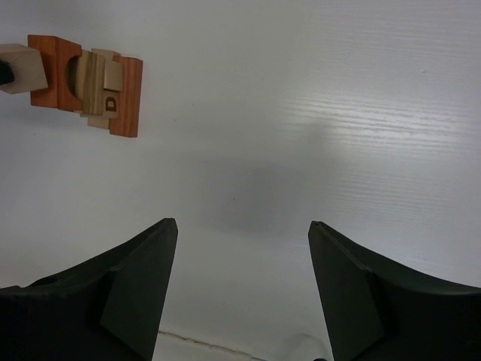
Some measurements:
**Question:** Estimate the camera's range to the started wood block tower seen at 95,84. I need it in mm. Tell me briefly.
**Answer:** Depth: 296 millimetres.

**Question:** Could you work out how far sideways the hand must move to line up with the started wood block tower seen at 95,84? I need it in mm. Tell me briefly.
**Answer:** Probably 147 millimetres left.

